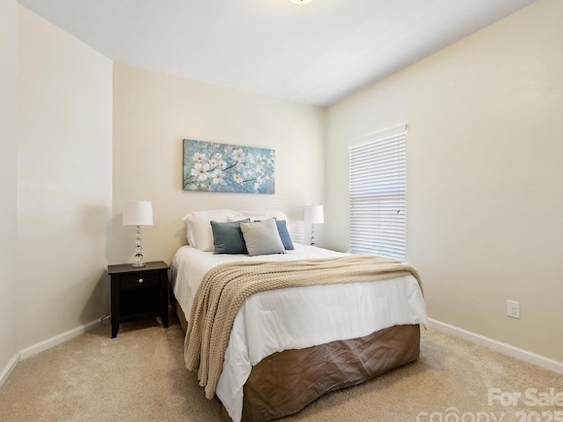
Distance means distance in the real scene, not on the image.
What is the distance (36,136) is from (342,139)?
3.24 metres

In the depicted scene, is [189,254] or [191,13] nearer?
[191,13]

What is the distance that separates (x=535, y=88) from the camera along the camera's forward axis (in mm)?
2153

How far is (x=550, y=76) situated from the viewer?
2080 millimetres

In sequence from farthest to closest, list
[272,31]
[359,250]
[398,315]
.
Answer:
1. [359,250]
2. [272,31]
3. [398,315]

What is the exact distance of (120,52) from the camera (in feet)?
9.05

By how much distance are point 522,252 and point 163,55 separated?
3523 millimetres

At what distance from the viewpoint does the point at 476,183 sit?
2484 millimetres

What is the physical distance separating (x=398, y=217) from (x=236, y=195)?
188cm

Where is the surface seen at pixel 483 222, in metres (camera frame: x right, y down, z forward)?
(1.67, 0.09, 2.44)

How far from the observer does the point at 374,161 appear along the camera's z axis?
3.47 m

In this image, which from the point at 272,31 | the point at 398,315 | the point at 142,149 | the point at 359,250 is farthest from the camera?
the point at 359,250

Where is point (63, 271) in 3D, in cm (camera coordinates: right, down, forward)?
(-184, 51, 243)

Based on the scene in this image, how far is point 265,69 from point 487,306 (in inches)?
119

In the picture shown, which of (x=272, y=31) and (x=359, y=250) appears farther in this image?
(x=359, y=250)

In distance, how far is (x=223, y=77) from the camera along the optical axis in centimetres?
327

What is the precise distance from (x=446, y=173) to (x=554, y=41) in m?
1.13

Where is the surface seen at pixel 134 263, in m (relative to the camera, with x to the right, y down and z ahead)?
(-1.49, 0.53, 2.93)

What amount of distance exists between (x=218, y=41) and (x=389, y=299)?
2.54m

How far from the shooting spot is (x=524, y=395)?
5.71ft

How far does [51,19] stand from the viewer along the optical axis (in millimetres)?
2284

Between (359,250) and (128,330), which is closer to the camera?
(128,330)

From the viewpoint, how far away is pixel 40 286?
226 centimetres
